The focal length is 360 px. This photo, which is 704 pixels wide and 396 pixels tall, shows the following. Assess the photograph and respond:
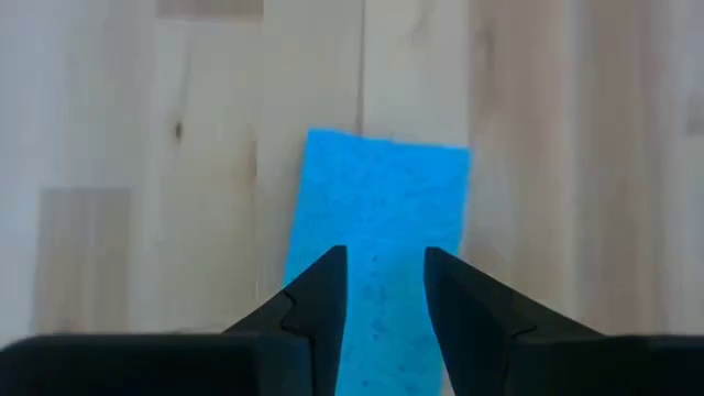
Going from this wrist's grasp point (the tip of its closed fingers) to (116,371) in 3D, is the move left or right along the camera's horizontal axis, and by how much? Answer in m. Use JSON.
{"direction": "left", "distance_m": 0.034}

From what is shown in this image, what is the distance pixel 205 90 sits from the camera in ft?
0.641

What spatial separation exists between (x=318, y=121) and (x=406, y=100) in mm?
48

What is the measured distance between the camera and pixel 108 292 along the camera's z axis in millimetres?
178

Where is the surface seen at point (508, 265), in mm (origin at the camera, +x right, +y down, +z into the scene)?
(77, 31, 173)

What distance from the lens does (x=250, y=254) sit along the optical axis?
0.179 m

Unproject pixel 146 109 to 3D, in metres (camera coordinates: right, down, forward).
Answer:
(-0.113, -0.051, 0.195)

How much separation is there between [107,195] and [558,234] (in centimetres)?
23.3

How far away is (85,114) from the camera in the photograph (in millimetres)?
196

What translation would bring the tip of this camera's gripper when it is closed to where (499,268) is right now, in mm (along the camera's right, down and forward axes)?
(62, 14, 64)

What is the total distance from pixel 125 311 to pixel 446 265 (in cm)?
16.7

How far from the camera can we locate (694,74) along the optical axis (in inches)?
6.05

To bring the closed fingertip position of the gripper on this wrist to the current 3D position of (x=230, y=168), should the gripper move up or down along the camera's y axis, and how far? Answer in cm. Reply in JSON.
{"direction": "up", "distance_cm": 3.6}

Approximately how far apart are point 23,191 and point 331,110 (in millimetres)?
171

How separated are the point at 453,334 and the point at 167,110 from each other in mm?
187

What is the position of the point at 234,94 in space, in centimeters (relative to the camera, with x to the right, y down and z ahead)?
(-6.4, -5.9, 19.4)

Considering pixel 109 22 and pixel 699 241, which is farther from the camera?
pixel 109 22

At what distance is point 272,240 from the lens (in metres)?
0.179

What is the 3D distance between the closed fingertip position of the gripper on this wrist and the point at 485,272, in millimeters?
86

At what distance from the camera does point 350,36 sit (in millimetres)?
194

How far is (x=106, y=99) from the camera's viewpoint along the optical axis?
0.197 m

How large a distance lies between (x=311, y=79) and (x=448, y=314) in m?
0.151

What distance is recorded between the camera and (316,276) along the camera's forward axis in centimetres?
8.1
